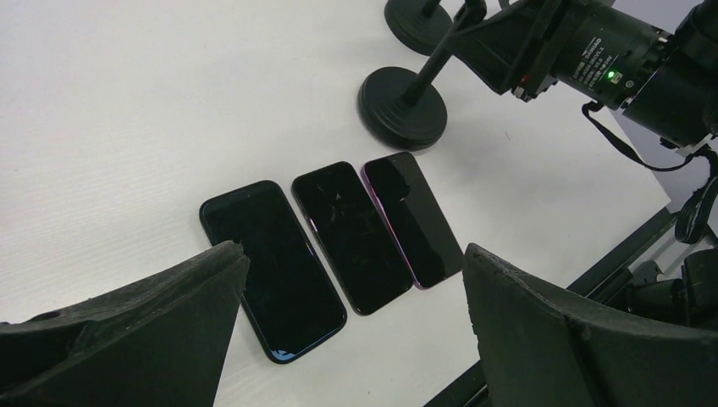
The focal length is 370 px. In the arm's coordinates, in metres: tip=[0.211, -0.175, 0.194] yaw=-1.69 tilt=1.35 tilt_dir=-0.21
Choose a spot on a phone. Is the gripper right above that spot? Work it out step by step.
Phone: at (295, 309)
Going straight down, the gripper lands at: (274, 313)
Error right in the image: about 0.018 m
Error up in the image: about 0.004 m
Image right, in the arm's axes = (cos(yaw), sin(yaw)) = (cos(-1.69), sin(-1.69)) = (-0.119, -0.993)
Image up, in the arm's axes = (-sin(yaw), cos(yaw)) = (0.993, -0.119)
Move = error right * image right + error up * image up = 0.018 * (-0.119, -0.993) + 0.004 * (0.993, -0.119) = (0.002, -0.018) m
Target = tip + move = (0.211, -0.175) + (0.002, -0.018) = (0.213, -0.193) m
Length of the move = sqrt(0.002^2 + (-0.018)^2) = 0.018 m
Lined up (within 0.02 m)? 0.018 < 0.02, so yes
